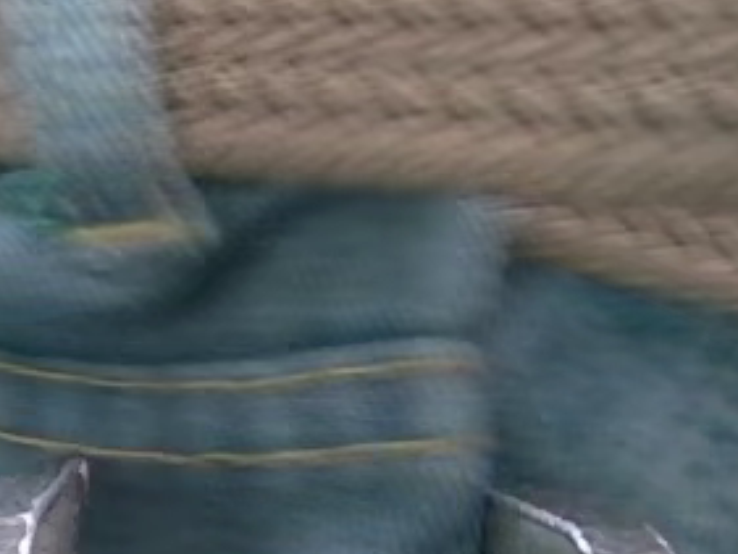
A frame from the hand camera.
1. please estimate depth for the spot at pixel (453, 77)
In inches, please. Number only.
3.2
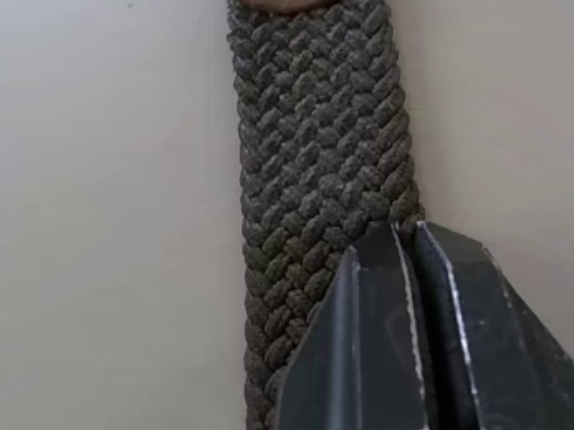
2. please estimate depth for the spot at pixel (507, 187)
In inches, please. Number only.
4.0
